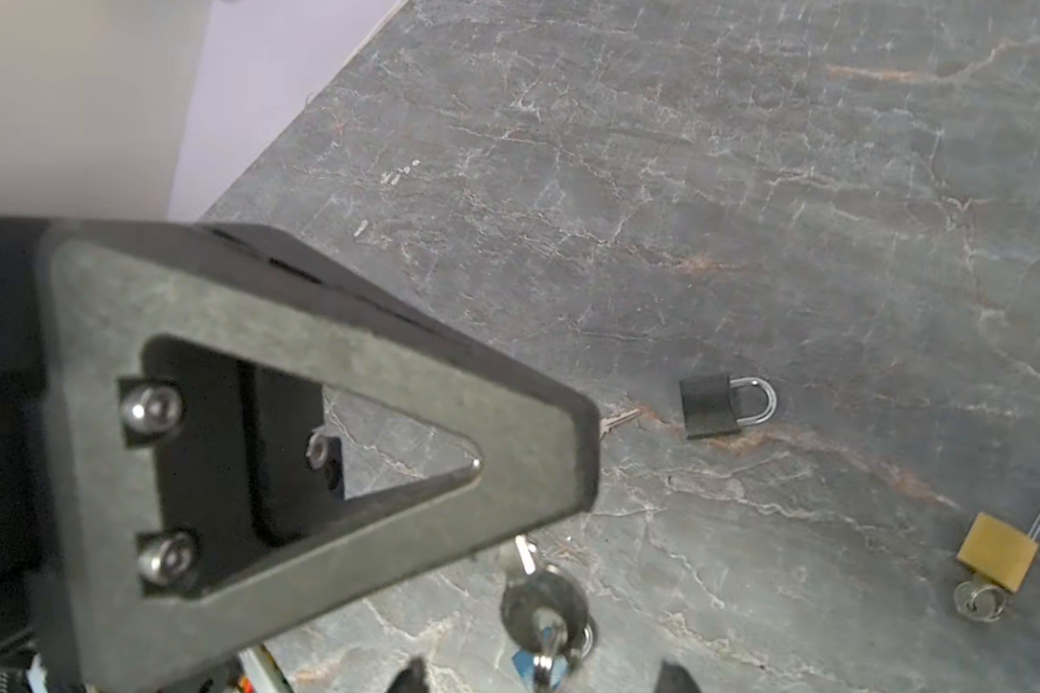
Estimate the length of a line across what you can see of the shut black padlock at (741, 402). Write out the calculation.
Actual span ≈ 5.4 cm
Edge pixels: (682, 409), (778, 399)
Span in the image = √((778 − 682)² + (409 − 399)²) = 97 px
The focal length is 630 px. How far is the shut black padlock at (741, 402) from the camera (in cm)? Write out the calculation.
Depth = focal length × actual span / span in the image = 630 × 5.4 / 97 = 35.1 cm
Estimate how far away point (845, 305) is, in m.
0.36
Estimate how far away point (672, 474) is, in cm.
35.1
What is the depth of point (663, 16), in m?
0.51
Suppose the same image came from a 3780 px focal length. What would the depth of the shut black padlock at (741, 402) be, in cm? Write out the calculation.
Depth = focal length × actual span / span in the image = 3780 × 5.4 / 97 = 210.4 cm
